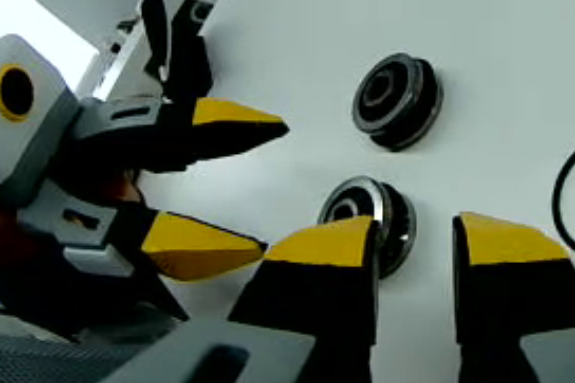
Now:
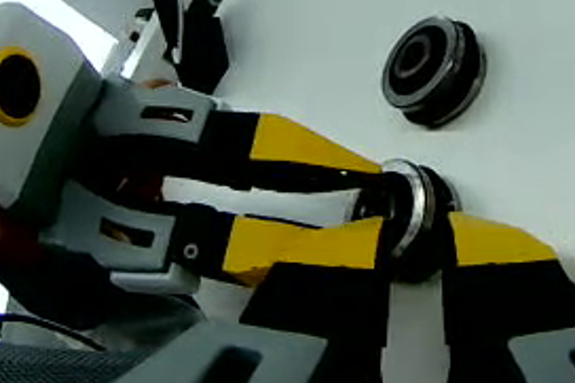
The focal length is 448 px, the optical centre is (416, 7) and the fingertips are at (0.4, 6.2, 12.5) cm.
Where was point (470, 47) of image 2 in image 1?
[428, 82]
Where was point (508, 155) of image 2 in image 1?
[458, 174]
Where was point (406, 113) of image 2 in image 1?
[372, 136]
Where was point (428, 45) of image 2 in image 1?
[392, 79]
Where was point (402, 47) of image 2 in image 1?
[370, 80]
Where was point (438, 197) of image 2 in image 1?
[396, 210]
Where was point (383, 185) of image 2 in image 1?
[349, 196]
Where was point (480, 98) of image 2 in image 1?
[437, 125]
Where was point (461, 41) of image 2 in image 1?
[421, 76]
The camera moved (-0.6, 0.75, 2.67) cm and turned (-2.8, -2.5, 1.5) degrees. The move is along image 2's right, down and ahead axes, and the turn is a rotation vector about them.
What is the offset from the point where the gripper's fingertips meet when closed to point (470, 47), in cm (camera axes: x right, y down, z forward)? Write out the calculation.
In image 1: (428, 82)
Lens distortion: small
Corrected for the turn = (428, 82) rotated by (2.8, 2.5, -1.5) degrees = (449, 59)
Disparity in x = 449 - 470 = -21 px
Pixels from centre = 449 - 416 = 33 px
Depth = (focal length · move right - pixels from centre · move ahead) / disparity = (448 · (-0.6) - 33 · 2.67) / (-21) = (-268.8 - 88.11) / (-21) = -356.91 / (-21) = 17.0 cm
Right of the camera = (x - centre x) · depth / focal length = (470 - 416) · 17.0 / 448 = 2.0 cm
Down from the camera = (y - centre y) · depth / focal length = (47 - 7) · 17.0 / 448 = 1.5 cm
From the fingertips = (right, down, depth) - fingertips = (2.0, 1.5, 17.0) - (0.4, 6.2, 12.5) = (1.6, -4.7, 4.5) cm
Between the fingers? no
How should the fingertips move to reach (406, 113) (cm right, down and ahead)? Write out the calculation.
In image 1: (372, 136)
Lens distortion: too large to triangulate
Depth ≈ 17.5 cm
Right of the camera = (x - centre x) · depth / focal length = (406 - 416) · 17.5 / 448 = -0.4 cm
Down from the camera = (y - centre y) · depth / focal length = (113 - 7) · 17.5 / 448 = 4.1 cm
From the fingertips = (right, down, depth) - fingertips = (-0.4, 4.1, 17.5) - (0.4, 6.2, 12.5) = (-0.8, -2.1, 5.0) cm
Between the fingers? no
